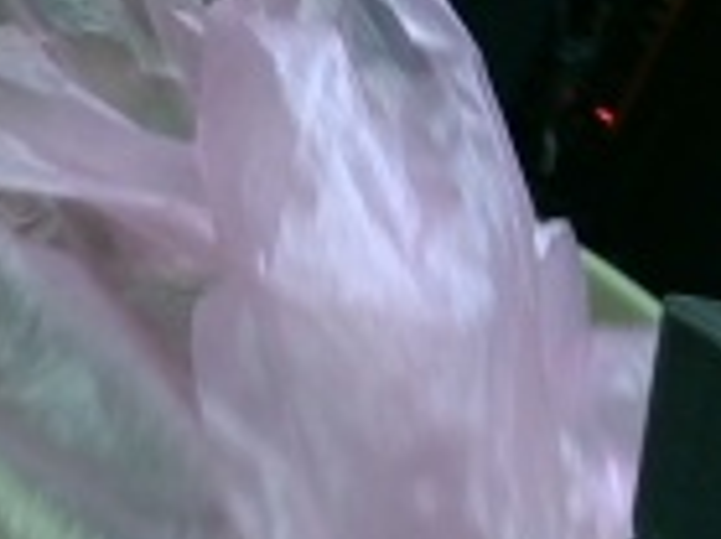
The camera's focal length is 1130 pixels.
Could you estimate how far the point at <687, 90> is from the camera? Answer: I'd estimate 2.11 metres.
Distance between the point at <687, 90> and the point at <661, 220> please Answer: Looks like 0.23 metres.
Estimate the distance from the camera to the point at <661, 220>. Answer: It's about 2.13 metres away.
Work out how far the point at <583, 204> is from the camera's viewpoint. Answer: 2.30 metres from the camera.
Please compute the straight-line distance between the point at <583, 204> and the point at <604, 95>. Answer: roughly 0.21 metres
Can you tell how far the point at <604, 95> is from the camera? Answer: I'd say 2.28 metres.
